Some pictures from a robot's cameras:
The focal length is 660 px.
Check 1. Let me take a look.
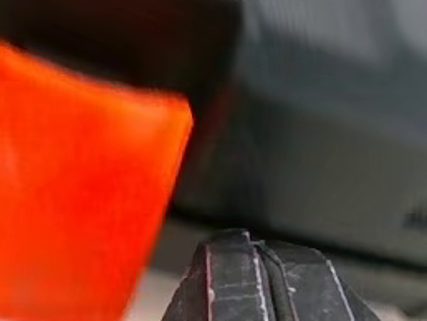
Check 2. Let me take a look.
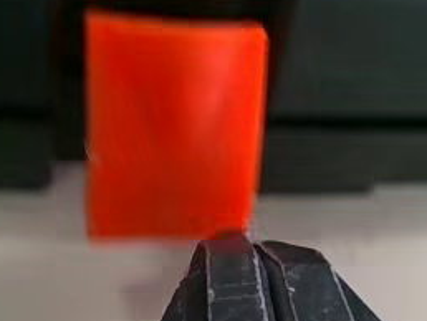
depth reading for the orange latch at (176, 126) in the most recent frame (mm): 112
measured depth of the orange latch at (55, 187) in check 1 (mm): 86
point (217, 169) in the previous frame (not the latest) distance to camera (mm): 99
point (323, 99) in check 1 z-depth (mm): 91
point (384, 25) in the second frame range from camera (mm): 117
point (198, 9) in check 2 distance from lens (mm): 114
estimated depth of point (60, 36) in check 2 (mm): 109
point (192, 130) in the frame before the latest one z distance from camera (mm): 95
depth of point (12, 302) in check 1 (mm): 91
